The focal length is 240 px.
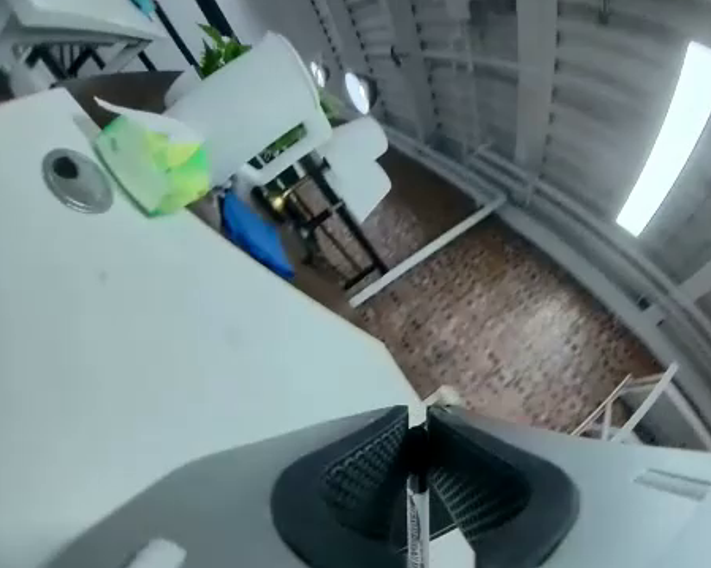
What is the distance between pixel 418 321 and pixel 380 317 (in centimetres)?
41.3

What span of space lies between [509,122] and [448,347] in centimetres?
258.7

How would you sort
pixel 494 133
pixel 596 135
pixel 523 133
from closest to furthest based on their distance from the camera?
pixel 596 135 < pixel 523 133 < pixel 494 133

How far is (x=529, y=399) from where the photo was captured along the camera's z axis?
148.5 cm

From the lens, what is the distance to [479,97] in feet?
7.116

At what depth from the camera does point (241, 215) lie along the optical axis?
1.327 feet

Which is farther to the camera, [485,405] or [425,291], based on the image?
[425,291]

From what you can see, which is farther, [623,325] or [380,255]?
[380,255]

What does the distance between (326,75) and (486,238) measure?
15.524ft

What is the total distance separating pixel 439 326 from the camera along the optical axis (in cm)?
214.3

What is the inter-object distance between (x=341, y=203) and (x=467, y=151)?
3.067m

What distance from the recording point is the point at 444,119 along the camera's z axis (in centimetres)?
314.2

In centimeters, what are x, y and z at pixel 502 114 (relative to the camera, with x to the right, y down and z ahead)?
(155.1, -197.0, 203.4)

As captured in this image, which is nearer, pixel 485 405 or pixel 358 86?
pixel 485 405

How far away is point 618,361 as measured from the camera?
1190 millimetres

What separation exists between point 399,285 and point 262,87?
2369 mm

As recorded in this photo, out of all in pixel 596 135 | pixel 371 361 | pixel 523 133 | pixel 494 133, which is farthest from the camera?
pixel 494 133

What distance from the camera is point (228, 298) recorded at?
0.830 ft

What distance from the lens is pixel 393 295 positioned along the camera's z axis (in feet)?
8.298

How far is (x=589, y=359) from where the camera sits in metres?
1.340

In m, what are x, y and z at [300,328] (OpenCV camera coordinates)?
(-0.083, 0.065, 0.359)

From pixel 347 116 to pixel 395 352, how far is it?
5329 mm

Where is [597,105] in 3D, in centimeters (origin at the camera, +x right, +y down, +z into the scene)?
(179.3, -148.6, 100.4)
